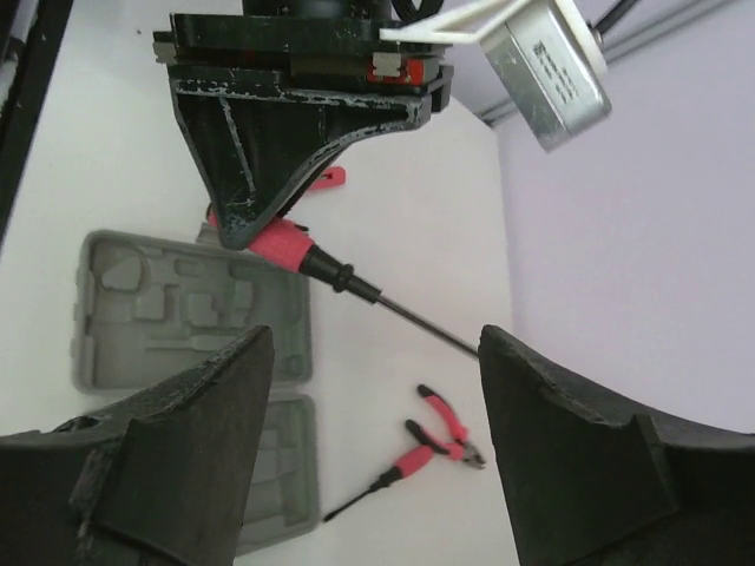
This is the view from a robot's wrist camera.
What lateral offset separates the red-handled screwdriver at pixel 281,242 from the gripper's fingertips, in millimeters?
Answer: Around 47 millimeters left.
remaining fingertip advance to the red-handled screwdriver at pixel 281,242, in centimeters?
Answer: 7.7 centimeters more.
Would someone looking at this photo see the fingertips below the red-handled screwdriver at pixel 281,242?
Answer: Yes.
